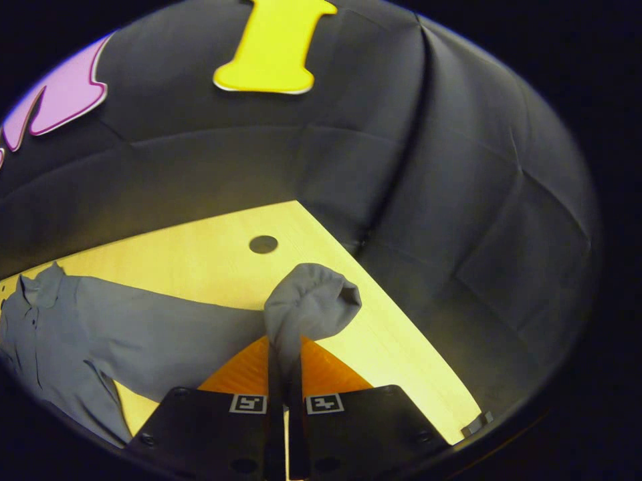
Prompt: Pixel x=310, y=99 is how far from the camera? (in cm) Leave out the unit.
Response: 32.4

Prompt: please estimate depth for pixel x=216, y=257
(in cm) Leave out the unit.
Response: 35.0

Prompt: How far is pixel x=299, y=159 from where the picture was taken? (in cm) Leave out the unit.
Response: 43.9

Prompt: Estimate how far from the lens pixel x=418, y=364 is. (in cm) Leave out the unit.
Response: 24.3

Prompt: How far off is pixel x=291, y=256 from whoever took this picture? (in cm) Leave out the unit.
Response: 38.8

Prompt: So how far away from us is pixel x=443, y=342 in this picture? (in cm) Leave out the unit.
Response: 53.7

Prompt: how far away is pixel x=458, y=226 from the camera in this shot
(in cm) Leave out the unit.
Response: 46.0

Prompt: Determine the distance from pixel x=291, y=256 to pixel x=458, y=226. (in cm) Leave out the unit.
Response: 41.6

